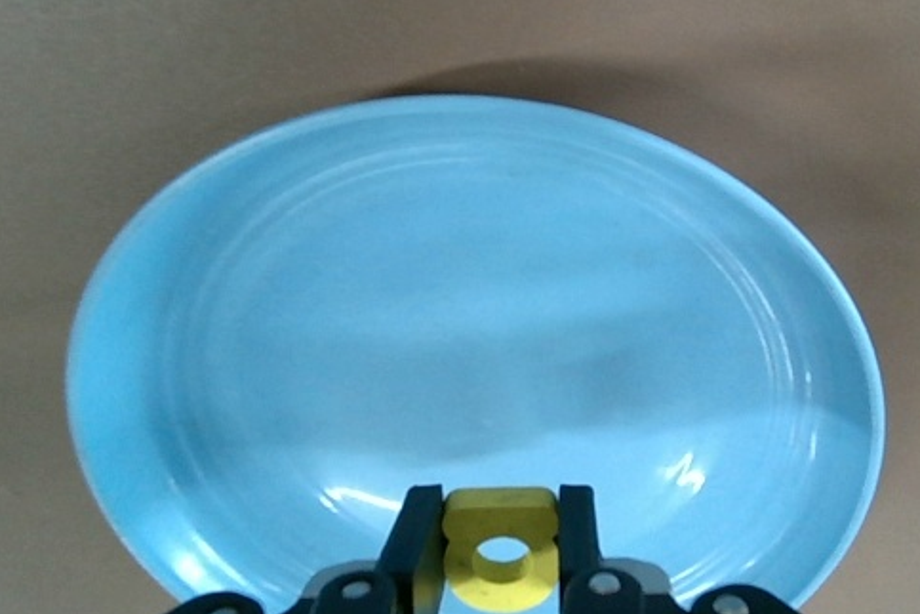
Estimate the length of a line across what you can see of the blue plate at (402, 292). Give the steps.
Real size: about 17.9 cm
Edges: (70, 360), (870, 345)
Apparent size = sqrt((870 - 70)^2 + (360 - 345)^2) = 800 px
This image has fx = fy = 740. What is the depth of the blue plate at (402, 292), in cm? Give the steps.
Distance from the camera = focal length * real size / apparent size = 740 * 17.9 / 800 = 16.6 cm
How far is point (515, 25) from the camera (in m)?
0.155
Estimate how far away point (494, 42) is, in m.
0.156
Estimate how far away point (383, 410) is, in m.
0.200
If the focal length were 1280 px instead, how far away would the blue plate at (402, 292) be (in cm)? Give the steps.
Distance from the camera = focal length * real size / apparent size = 1280 * 17.9 / 800 = 28.6 cm
